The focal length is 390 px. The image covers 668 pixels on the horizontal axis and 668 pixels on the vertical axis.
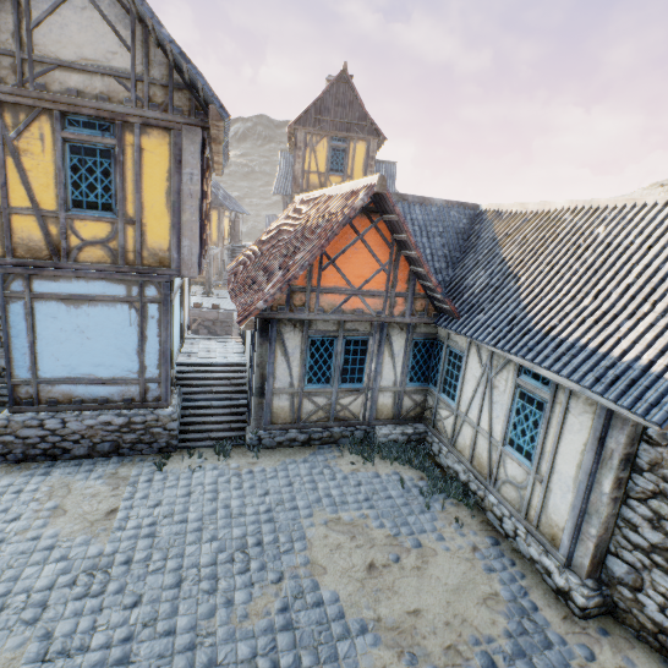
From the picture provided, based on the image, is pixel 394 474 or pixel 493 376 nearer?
pixel 493 376

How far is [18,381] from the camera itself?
8.03 meters

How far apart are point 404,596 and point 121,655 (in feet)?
12.6

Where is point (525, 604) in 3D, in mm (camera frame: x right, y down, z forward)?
(2952, 4151, 6154)

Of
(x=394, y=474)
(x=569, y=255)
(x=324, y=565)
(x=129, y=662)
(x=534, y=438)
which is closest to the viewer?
(x=129, y=662)

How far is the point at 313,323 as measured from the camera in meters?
9.19

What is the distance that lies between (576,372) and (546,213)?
492 centimetres

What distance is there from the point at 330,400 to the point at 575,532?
5.51m

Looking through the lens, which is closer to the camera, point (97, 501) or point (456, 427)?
point (97, 501)

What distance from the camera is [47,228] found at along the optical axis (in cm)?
750

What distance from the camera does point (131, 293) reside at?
8.14 m

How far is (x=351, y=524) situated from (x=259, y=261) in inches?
299

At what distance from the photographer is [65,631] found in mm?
5196

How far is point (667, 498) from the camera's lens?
535 centimetres

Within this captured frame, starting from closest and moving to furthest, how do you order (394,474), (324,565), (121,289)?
(324,565) < (121,289) < (394,474)

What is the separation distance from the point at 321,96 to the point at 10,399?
1772 cm

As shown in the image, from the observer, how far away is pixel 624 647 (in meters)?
5.64

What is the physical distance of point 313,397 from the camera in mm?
9732

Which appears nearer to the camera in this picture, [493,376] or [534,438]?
[534,438]

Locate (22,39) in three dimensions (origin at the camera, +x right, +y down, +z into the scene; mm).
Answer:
(-5331, -5056, 6591)

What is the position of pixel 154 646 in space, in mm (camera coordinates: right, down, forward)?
(-2241, 3905, 5120)

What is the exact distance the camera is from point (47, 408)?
327 inches

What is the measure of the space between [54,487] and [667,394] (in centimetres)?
1009
